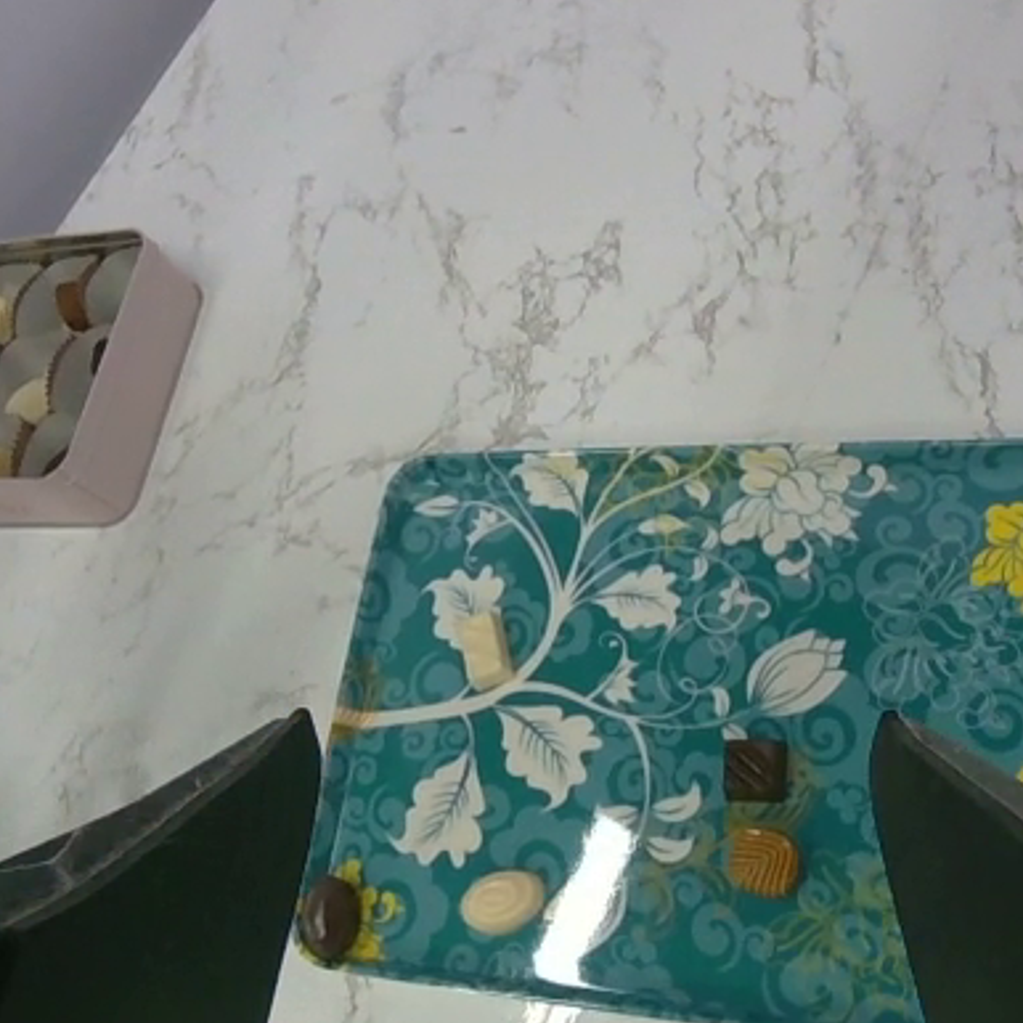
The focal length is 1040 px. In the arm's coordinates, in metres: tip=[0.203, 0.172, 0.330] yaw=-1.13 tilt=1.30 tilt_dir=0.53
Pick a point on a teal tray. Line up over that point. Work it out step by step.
Teal tray: at (693, 597)
Spot straight below the gripper: (817, 949)
Error right in the picture ~ -0.044 m
Error up in the picture ~ 0.161 m
Picture right, in the arm's axes = (cos(yaw), sin(yaw)) = (cos(-1.13), sin(-1.13)) = (0.427, -0.904)
Picture up, in the arm's axes = (-sin(yaw), cos(yaw)) = (0.904, 0.427)
Move = error right * picture right + error up * picture up = -0.044 * (0.427, -0.904) + 0.161 * (0.904, 0.427) = (0.127, 0.109) m
New position = tip + move = (0.203, 0.172) + (0.127, 0.109) = (0.330, 0.281) m
Length of the move = sqrt(0.127**2 + 0.109**2) = 0.167 m
Lined up to begin with (within 0.02 m)? 0.167 >= 0.02, so no
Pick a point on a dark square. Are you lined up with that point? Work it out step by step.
Dark square: at (756, 761)
Spot straight below the gripper: (817, 949)
Error right in the picture ~ -0.017 m
Error up in the picture ~ 0.076 m
Picture right, in the arm's axes = (cos(yaw), sin(yaw)) = (cos(-1.13), sin(-1.13)) = (0.427, -0.904)
Picture up, in the arm's axes = (-sin(yaw), cos(yaw)) = (0.904, 0.427)
Move = error right * picture right + error up * picture up = -0.017 * (0.427, -0.904) + 0.076 * (0.904, 0.427) = (0.061, 0.048) m
New position = tip + move = (0.203, 0.172) + (0.061, 0.048) = (0.264, 0.220) m
Length of the move = sqrt(0.061**2 + 0.048**2) = 0.078 m
Lined up (within 0.02 m)? 0.078 >= 0.02, so no
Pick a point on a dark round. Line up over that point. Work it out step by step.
Dark round: at (332, 899)
Spot straight below the gripper: (817, 949)
Error right in the picture ~ -0.215 m
Error up in the picture ~ 0.026 m
Picture right, in the arm's axes = (cos(yaw), sin(yaw)) = (cos(-1.13), sin(-1.13)) = (0.427, -0.904)
Picture up, in the arm's axes = (-sin(yaw), cos(yaw)) = (0.904, 0.427)
Move = error right * picture right + error up * picture up = -0.215 * (0.427, -0.904) + 0.026 * (0.904, 0.427) = (-0.068, 0.205) m
New position = tip + move = (0.203, 0.172) + (-0.068, 0.205) = (0.135, 0.377) m
Length of the move = sqrt((-0.068)**2 + 0.205**2) = 0.216 m
Lined up to begin with (within 0.02 m)? 0.216 >= 0.02, so no
